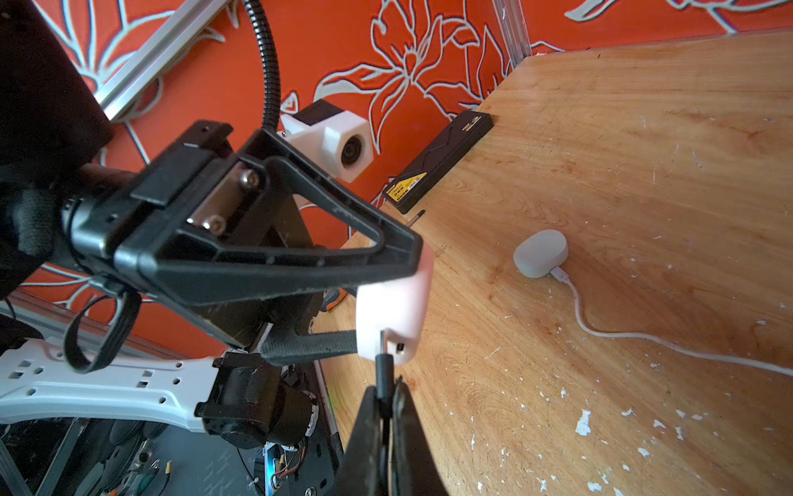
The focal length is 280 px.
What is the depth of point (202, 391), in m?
0.29
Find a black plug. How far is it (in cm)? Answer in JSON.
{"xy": [383, 368], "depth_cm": 8.7}
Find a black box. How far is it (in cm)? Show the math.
Position in the image: (438, 163)
Endpoints: (391, 204), (483, 112)
Size in the image = √((483 − 391)² + (204 − 112)²) = 130 px
Actual size ≈ 25.4 cm
Depth = focal length × actual size / size in the image = 280 × 25.4 / 130 = 54.7 cm
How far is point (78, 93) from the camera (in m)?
0.12
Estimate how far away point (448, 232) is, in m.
0.46
